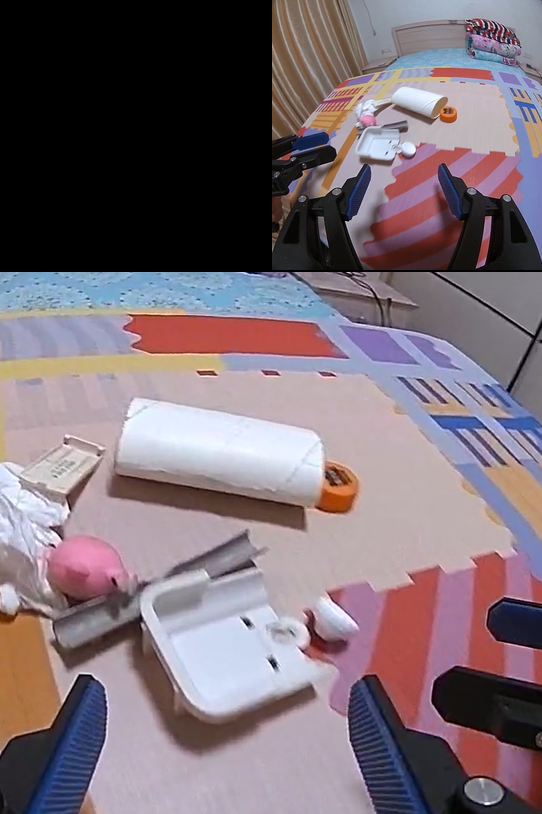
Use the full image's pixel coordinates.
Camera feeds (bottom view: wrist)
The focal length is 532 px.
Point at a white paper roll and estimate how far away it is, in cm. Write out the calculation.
Pixel: (218, 453)
Edges: (120, 434), (322, 470)
Size in pixels = √((322 − 120)² + (470 − 434)²) = 205 px
Physical size ≈ 9.9 cm
Distance = focal length × physical size / size in pixels = 532 × 9.9 / 205 = 25.7 cm
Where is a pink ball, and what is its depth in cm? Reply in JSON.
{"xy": [84, 568], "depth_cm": 18.9}
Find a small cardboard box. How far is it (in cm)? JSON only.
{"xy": [63, 466], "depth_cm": 24.3}
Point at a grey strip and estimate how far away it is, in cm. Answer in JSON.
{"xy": [99, 619], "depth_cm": 19.5}
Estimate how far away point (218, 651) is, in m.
0.204
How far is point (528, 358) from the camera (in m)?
1.648
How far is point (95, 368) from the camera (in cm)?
32.7
